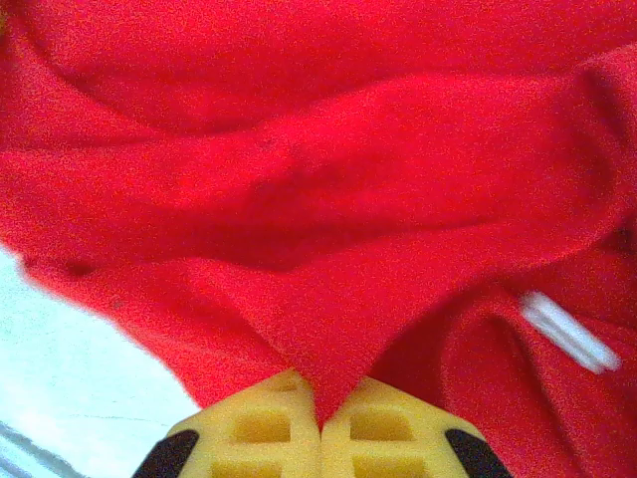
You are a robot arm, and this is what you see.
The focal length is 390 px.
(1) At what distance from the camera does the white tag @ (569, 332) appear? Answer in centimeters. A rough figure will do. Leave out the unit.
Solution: 15
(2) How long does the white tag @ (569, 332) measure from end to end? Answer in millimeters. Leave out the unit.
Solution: 42
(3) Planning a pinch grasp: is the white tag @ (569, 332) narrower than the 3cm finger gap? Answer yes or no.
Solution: Yes.
